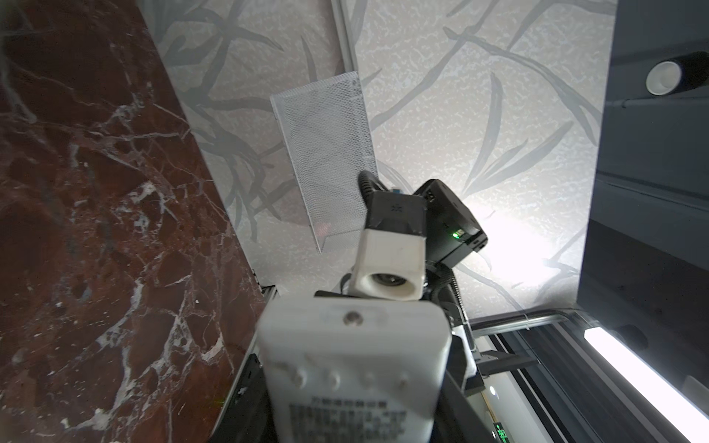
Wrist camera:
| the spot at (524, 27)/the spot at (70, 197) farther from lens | The spot at (524, 27). |
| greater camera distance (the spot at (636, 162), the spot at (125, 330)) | The spot at (636, 162). |
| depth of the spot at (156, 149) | 16.9 in. |
